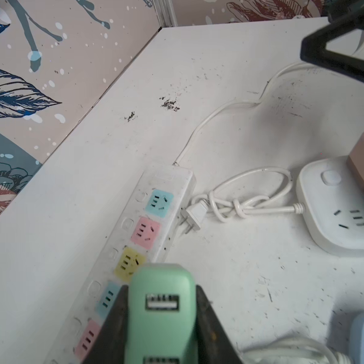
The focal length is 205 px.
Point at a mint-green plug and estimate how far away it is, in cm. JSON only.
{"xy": [162, 314], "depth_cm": 7.2}
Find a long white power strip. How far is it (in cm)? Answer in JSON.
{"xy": [155, 202], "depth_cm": 29.0}
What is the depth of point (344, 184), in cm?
21.7
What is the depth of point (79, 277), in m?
0.305
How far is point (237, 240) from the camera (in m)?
0.255
